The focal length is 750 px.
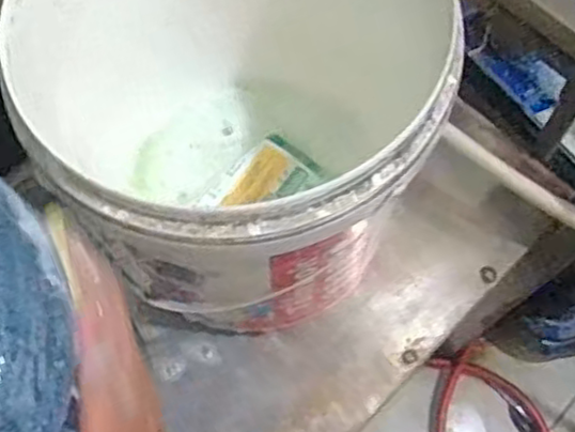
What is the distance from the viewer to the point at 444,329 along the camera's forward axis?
743 millimetres

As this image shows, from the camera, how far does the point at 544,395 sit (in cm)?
143.9

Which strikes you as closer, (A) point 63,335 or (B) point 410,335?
(A) point 63,335

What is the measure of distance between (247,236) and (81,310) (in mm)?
104

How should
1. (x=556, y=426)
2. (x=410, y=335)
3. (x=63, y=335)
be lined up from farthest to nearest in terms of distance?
(x=556, y=426)
(x=410, y=335)
(x=63, y=335)

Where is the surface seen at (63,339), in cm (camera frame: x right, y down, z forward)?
(-11.9, 6.5, 39.7)

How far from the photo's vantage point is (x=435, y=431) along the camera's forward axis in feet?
4.689

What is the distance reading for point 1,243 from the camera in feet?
1.263

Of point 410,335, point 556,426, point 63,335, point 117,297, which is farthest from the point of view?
point 556,426

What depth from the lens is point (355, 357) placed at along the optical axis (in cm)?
74.8

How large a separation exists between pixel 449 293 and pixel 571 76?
9.38 inches

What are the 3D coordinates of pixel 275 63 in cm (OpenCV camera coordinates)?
(-1.3, -15.3, 74.3)

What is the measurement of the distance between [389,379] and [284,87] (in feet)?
1.007

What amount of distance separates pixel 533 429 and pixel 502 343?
15.9cm

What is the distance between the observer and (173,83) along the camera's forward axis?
2.474ft

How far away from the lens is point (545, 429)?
141.9 centimetres

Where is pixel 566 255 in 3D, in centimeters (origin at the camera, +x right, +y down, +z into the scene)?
(53.2, 7.3, 145.7)

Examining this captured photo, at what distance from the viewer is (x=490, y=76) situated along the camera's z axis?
82.9 cm

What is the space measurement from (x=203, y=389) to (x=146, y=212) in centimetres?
33.3

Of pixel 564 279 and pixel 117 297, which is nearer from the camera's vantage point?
pixel 117 297

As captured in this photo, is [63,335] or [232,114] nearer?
[63,335]

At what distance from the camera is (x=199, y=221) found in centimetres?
43.7

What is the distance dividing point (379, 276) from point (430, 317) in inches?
2.46
